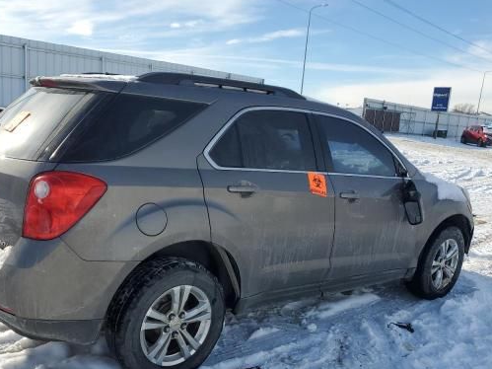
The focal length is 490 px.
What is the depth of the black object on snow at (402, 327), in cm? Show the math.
Endpoints: (388, 324), (414, 330)
Physical size ≈ 22.2 cm
Apparent size = √((414 − 388)² + (330 − 324)²) = 27 px
Depth = focal length × physical size / apparent size = 490 × 22.2 / 27 = 402.9 cm
